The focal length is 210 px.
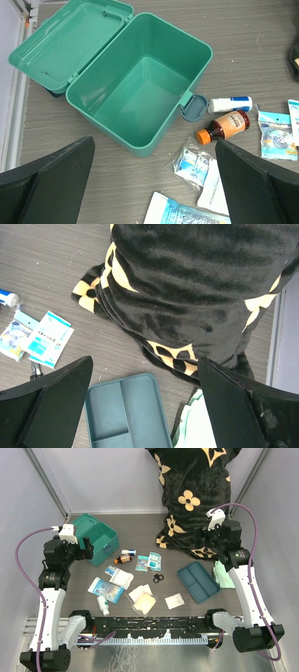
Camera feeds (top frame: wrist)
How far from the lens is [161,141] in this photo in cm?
42.0

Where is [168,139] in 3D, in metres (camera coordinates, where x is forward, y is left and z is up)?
(0.421, -0.038, -0.056)

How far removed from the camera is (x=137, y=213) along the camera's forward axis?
0.371m

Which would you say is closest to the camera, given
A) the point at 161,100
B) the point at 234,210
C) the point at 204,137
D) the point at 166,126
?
the point at 234,210

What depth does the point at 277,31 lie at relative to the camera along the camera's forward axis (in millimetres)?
519

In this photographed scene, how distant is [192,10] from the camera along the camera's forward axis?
54.4 centimetres

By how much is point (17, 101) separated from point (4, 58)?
0.103 meters

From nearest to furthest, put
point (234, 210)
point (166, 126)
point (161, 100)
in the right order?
point (234, 210) < point (166, 126) < point (161, 100)

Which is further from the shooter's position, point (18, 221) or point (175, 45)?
point (175, 45)

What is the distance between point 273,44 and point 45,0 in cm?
60.5

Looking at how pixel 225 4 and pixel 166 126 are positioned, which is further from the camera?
pixel 225 4

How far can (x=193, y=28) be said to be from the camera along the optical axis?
52.3cm

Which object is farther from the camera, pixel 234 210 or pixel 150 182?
pixel 150 182

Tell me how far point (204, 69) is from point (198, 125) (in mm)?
136

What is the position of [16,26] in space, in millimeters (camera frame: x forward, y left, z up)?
(531, 329, 211)

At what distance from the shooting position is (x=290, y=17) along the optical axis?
534mm

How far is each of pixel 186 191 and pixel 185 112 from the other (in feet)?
0.525

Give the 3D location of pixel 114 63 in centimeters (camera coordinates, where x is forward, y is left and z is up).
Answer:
(39.9, 6.6, 9.1)

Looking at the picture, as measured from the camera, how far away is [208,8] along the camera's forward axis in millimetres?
546

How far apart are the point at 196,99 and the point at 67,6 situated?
324 mm

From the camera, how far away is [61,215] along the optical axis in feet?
0.325

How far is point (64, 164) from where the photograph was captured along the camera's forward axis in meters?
0.103

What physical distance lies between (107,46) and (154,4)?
0.280 metres
